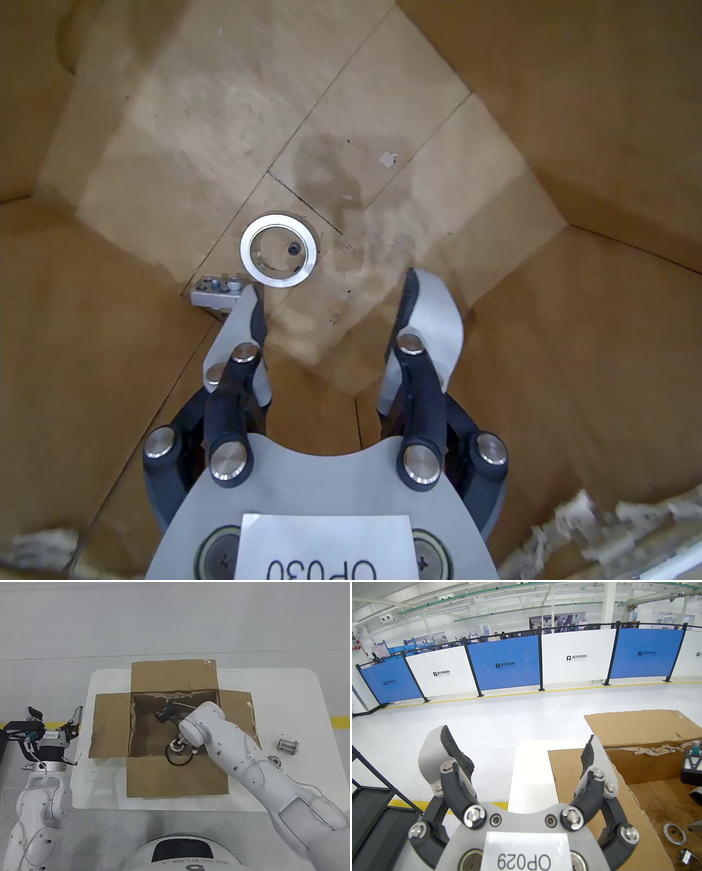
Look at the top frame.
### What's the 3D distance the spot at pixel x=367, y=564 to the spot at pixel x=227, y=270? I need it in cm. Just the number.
66.3

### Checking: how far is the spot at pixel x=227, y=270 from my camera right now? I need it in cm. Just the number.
67.9

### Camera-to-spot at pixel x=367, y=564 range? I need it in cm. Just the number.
10.8

